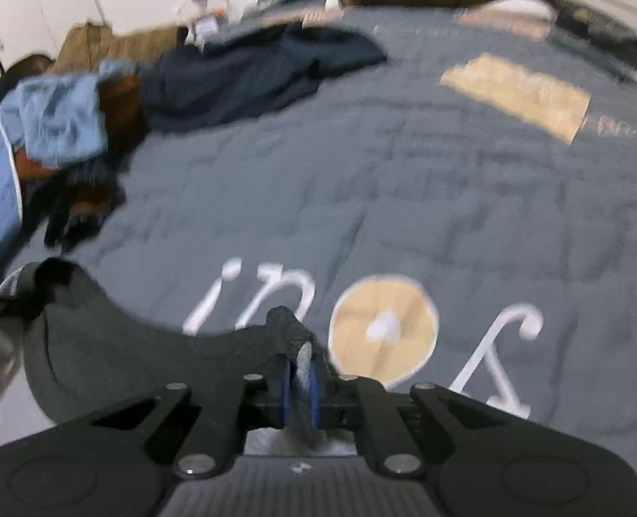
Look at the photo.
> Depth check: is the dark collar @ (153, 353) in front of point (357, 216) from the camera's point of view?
yep
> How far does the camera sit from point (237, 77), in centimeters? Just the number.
45
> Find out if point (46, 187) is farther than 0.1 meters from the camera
yep
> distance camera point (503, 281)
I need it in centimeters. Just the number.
18
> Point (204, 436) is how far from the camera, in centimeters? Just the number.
6
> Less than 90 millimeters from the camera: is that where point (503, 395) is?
nope
